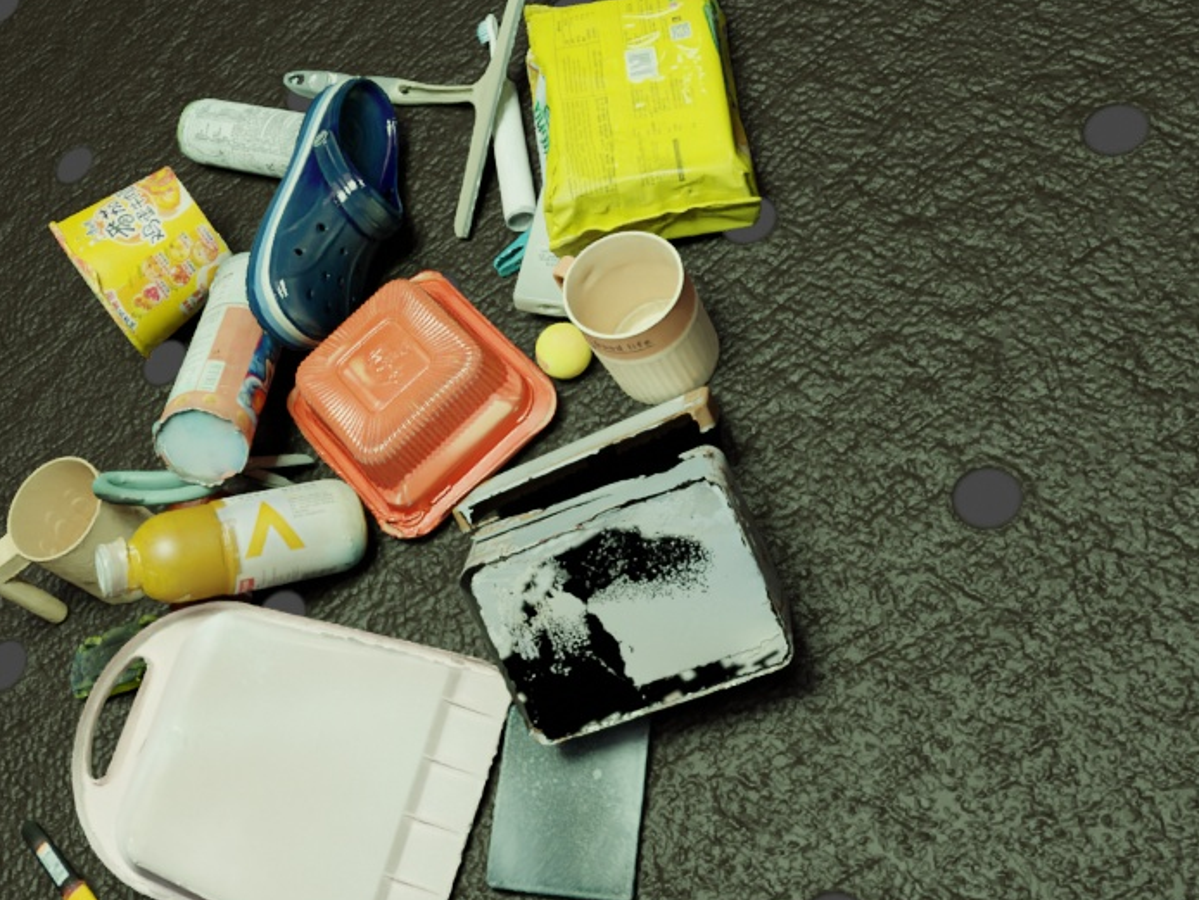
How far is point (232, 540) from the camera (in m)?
1.088
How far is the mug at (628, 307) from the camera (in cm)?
109.9
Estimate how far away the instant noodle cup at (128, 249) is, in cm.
131.6
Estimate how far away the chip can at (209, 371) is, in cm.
120.2
